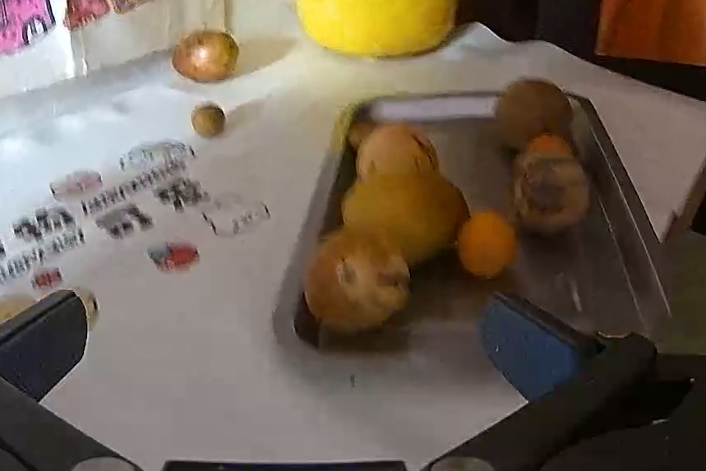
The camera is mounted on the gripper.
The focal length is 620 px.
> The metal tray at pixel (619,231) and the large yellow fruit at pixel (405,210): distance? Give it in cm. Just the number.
13.5
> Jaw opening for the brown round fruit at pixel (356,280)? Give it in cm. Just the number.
5.0
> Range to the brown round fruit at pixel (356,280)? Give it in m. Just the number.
0.277
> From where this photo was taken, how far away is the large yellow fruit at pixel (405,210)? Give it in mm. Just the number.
308
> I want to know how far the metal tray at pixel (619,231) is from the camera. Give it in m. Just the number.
0.319
